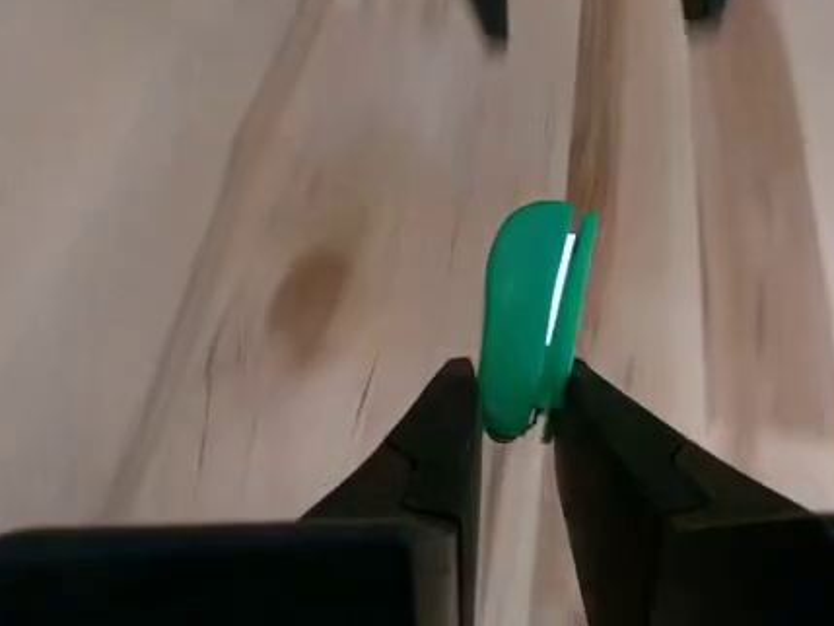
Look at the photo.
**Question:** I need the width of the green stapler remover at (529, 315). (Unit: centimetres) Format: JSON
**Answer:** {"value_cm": 1.5}

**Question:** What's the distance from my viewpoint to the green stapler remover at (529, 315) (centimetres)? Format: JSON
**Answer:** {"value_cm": 9.8}

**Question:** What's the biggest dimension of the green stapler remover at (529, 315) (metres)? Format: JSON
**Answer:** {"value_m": 0.039}

